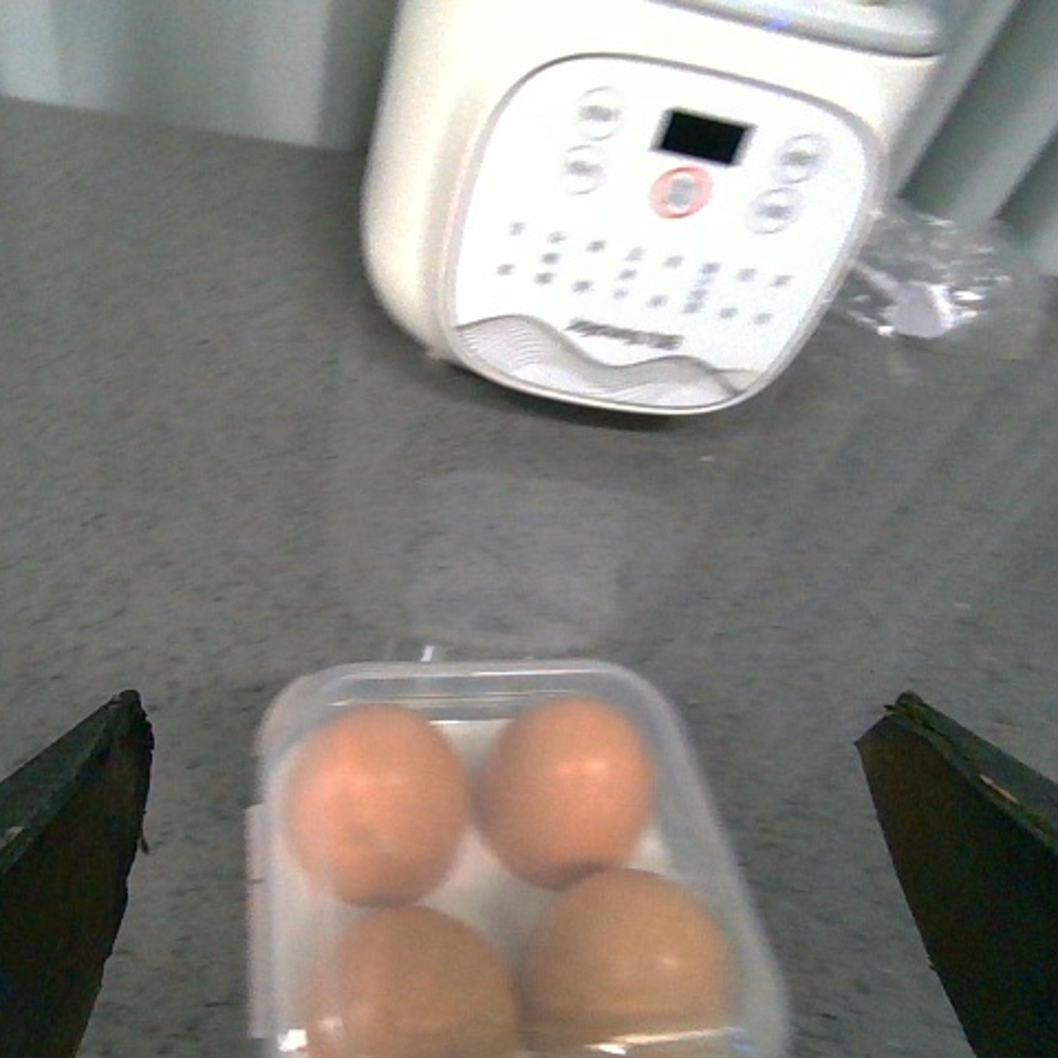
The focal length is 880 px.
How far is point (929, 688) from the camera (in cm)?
33.0
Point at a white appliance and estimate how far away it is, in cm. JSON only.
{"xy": [622, 192], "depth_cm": 31.2}
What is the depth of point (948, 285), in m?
0.537
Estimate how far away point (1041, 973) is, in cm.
7.6
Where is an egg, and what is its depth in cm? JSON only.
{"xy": [569, 776], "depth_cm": 19.5}
